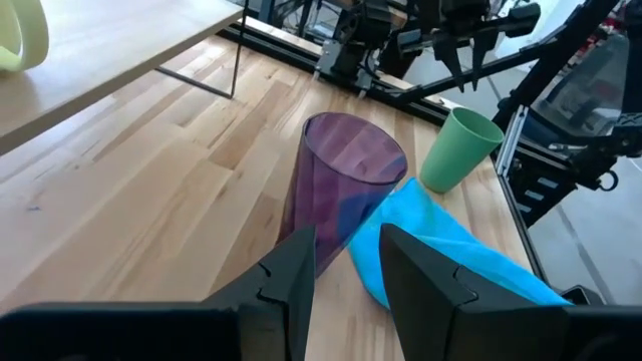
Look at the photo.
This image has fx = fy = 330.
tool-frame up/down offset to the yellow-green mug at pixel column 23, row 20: 79 mm up.
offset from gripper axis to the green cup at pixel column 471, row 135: 197 mm right; 37 mm down.
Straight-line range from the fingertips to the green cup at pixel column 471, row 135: 406 mm.
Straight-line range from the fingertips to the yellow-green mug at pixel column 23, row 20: 221 mm.
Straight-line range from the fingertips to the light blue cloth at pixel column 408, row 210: 370 mm.
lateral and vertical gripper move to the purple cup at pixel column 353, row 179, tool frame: 11 mm right; 22 mm down.
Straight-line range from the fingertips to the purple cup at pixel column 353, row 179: 127 mm.
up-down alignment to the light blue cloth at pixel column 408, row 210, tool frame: 138 mm down.
